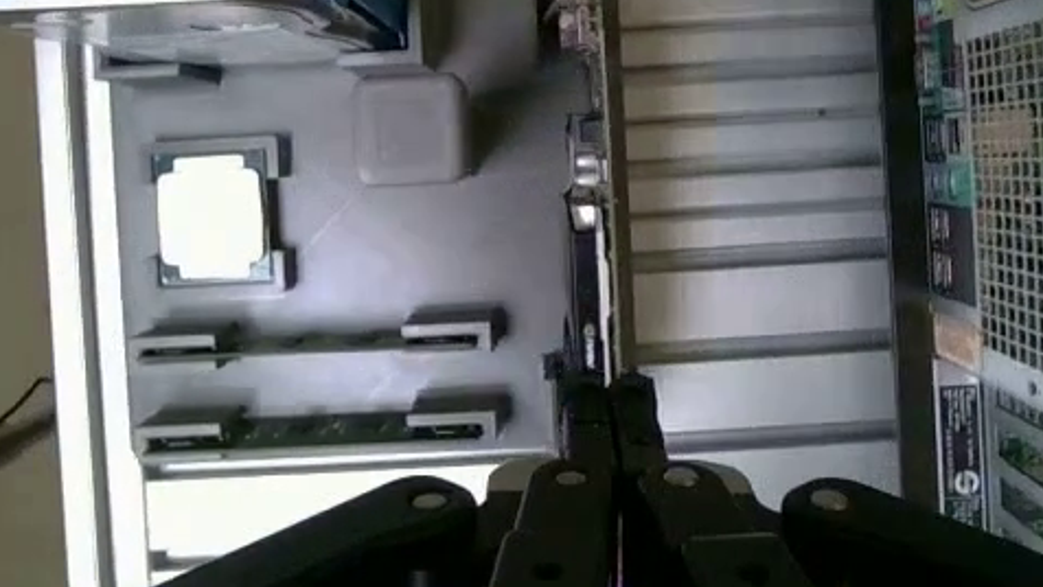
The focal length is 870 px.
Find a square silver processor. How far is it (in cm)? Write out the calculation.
Position in the image: (218, 220)
Edge pixels: (217, 141), (220, 284)
Size in the image = sqrt((220 - 217)^2 + (284 - 141)^2) = 143 px
True size: about 5.8 cm
Distance = focal length * true size / size in the image = 870 * 5.8 / 143 = 35.3 cm
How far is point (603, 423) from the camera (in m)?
0.136
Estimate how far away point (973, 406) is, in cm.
33.6
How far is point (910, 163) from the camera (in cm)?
35.0
